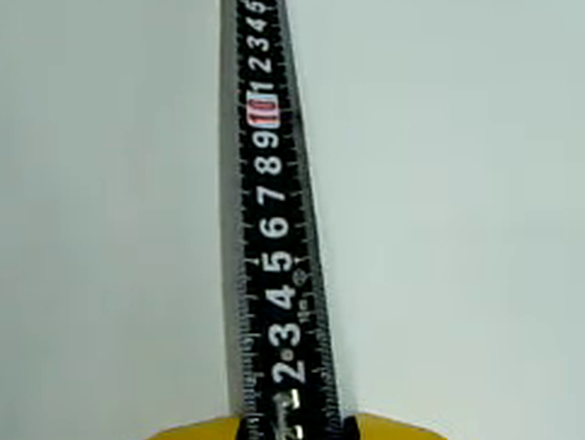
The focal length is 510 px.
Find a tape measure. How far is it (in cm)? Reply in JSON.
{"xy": [288, 404], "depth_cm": 11.1}
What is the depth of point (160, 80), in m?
0.177
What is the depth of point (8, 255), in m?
0.142
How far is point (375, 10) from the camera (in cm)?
19.8
